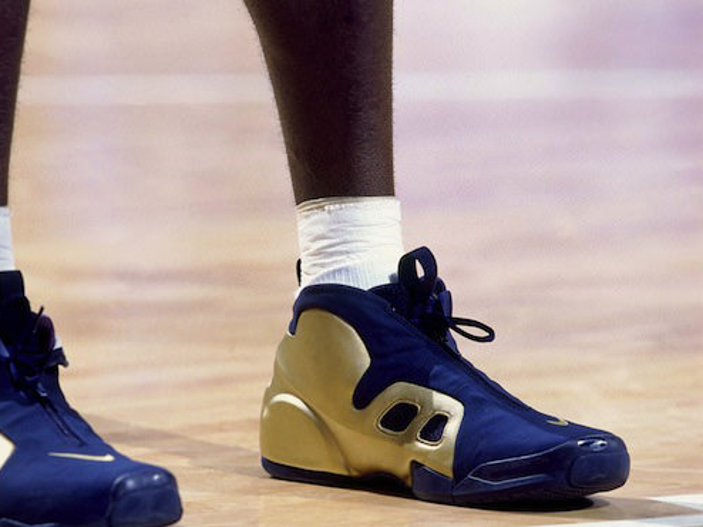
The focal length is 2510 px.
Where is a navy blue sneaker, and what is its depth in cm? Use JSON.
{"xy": [414, 405], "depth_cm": 227.0}
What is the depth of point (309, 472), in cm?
237.3
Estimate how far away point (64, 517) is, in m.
2.009
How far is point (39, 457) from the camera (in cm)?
206.9
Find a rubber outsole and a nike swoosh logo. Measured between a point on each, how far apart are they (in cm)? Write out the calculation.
Rubber outsole: at (503, 476), depth ~ 216.9 cm
Nike swoosh logo: at (83, 456), depth ~ 205.7 cm
Difference in the image plane ~ 35.6 cm
Depth difference = 216.9 - 205.7 = 11.2 cm
Distance = sqrt(difference in the image plane**2 + depth difference**2) = sqrt(35.6**2 + 11.2**2) = 37.3 cm
